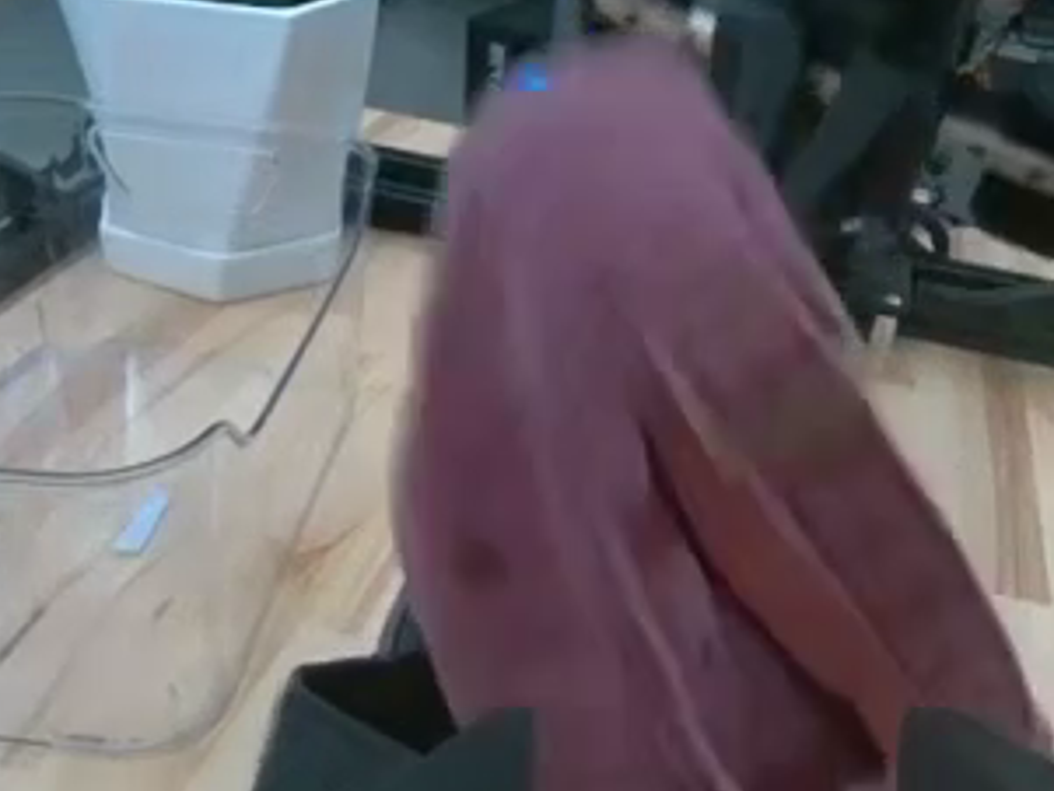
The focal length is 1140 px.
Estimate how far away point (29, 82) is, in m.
3.08
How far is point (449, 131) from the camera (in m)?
0.77
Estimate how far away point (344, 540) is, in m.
0.42
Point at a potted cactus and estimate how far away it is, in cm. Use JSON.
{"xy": [215, 12], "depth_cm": 47.3}
